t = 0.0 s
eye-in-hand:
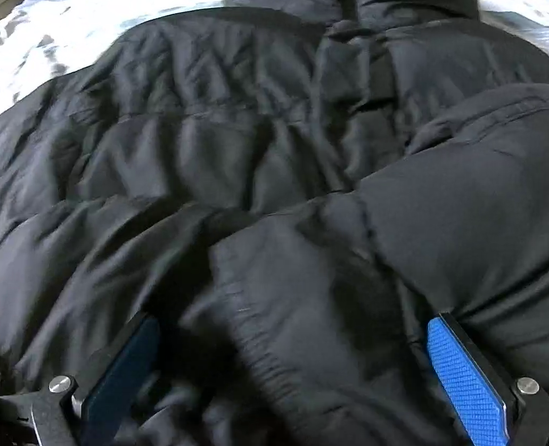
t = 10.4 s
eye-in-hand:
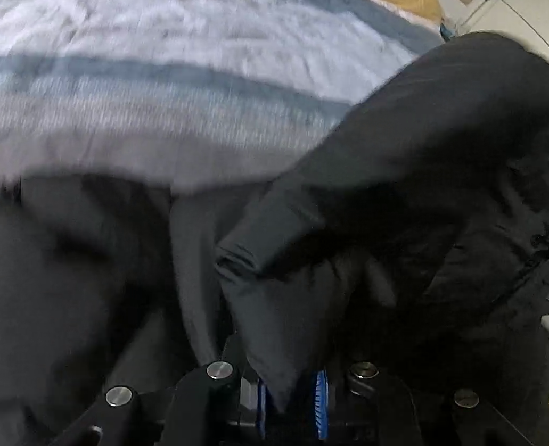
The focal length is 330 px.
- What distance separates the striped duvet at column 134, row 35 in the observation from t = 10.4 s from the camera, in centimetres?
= 31.7
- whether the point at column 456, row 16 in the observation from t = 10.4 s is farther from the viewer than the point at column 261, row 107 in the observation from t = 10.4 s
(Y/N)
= Y
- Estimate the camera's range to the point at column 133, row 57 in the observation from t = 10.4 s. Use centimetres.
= 30.1
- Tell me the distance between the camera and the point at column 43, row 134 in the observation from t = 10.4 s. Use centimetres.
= 22.2
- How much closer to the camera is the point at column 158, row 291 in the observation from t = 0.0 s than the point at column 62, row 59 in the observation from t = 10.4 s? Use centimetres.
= 14.8
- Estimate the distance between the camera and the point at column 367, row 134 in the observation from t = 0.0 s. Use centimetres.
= 19.6
